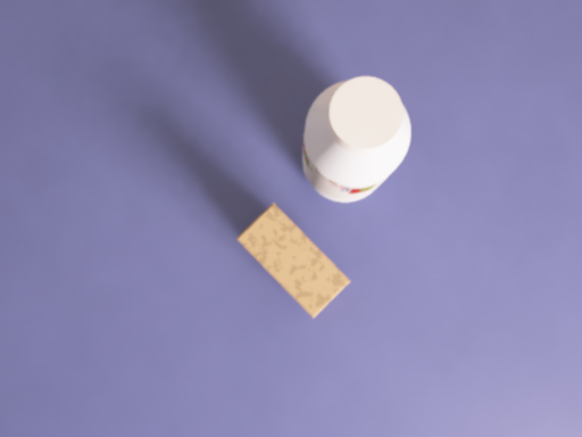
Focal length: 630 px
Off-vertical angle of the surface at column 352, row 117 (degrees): 90
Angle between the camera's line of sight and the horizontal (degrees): 85
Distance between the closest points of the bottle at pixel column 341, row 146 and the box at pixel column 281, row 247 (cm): 3
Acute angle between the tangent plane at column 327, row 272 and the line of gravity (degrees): 90
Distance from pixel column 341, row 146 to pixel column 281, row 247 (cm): 6
